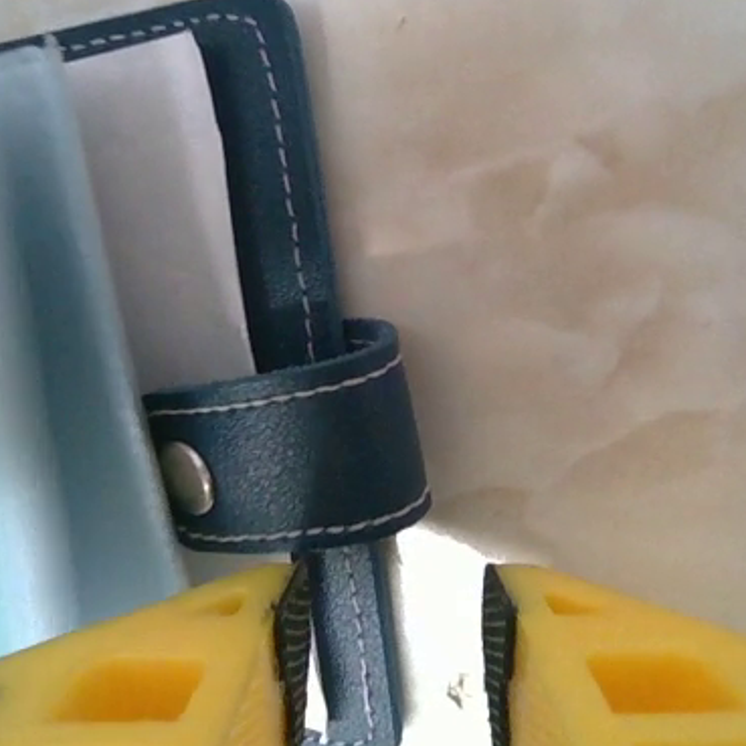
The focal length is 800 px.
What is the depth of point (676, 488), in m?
0.093
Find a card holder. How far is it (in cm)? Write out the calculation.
Pixel: (300, 455)
Edge pixels: (149, 419), (392, 324)
Apparent size = √((392 − 149)² + (419 − 324)²) = 261 px
Real size ≈ 3.1 cm
Depth = focal length × real size ÷ apparent size = 800 × 3.1 ÷ 261 = 9.5 cm
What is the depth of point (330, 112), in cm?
9.8
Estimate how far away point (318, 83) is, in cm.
9.8
